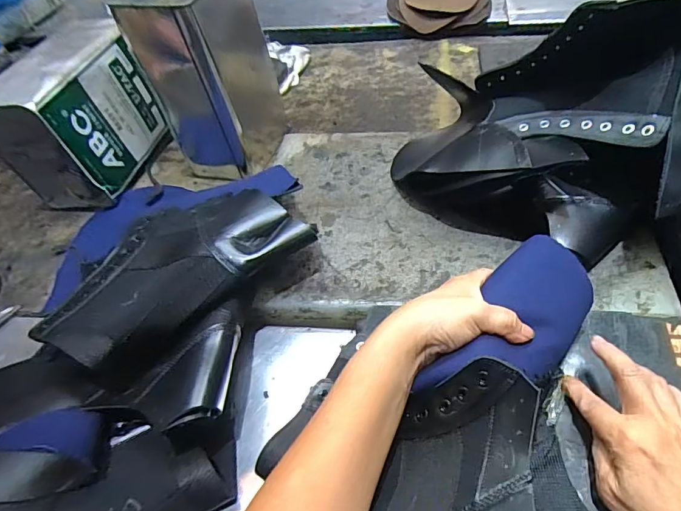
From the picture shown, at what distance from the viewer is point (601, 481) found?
259mm

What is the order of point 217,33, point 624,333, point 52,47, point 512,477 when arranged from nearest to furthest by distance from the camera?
point 512,477 < point 624,333 < point 217,33 < point 52,47

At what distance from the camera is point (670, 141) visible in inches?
13.63

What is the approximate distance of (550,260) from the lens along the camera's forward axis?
1.102 feet

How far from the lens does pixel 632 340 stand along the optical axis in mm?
339

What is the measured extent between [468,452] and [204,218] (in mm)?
352

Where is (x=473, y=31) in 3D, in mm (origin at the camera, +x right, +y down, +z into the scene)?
(270, -442, 883)

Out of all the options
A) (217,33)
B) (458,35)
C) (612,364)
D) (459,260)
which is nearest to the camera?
(612,364)

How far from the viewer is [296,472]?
0.253 m

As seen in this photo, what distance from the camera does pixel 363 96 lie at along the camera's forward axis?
798 millimetres

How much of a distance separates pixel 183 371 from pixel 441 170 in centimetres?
30.5

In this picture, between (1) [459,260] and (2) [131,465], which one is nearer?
(2) [131,465]

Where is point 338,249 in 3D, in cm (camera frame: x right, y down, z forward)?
(0.2, -0.6, 49.3)

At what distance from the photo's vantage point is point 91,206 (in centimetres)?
68.7

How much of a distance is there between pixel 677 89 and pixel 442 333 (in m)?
0.303

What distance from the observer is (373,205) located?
53.2 centimetres

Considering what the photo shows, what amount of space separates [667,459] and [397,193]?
0.384m

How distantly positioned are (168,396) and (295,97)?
2.011 feet

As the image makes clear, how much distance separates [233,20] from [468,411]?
549 mm

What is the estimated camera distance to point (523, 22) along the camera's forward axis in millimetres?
871

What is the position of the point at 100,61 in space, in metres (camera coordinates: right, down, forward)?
(-0.299, -0.246, 0.646)

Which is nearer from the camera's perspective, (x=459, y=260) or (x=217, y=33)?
(x=459, y=260)

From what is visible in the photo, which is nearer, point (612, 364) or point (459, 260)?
point (612, 364)
